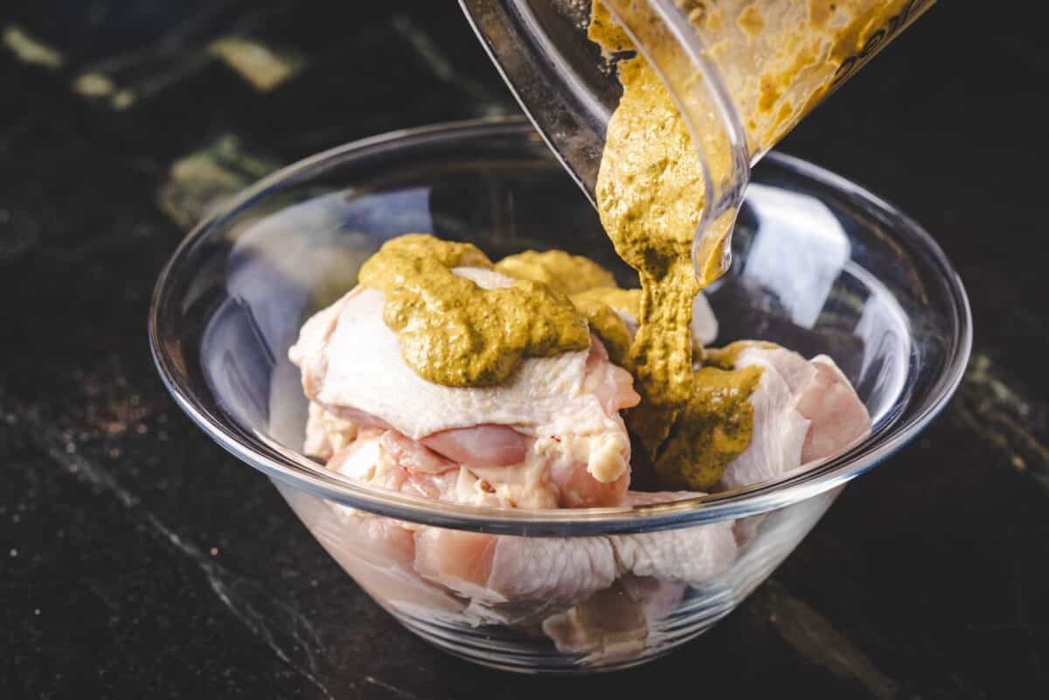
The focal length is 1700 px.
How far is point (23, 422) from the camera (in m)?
0.675
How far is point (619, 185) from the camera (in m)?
0.549
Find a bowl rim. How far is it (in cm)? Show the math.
Pixel: (551, 520)
Edges: (154, 356), (948, 400)
Span in the image = √((948 − 154)² + (400 − 356)²) = 795 px
Physical span ≈ 23.0 cm
Distance = focal length × physical span / span in the image = 1700 × 23.0 / 795 = 49.2 cm
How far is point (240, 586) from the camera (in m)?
0.601
